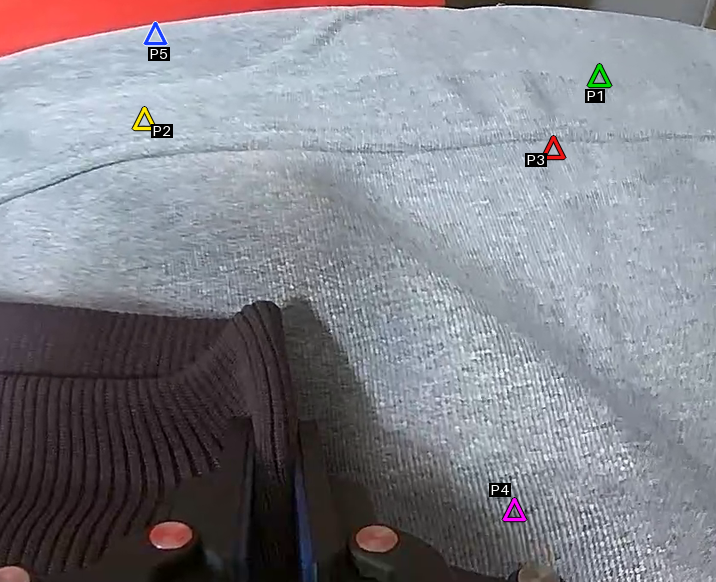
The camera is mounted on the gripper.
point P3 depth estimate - 0.183 m.
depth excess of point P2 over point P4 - 0.086 m.
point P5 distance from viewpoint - 0.227 m.
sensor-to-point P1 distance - 0.209 m.
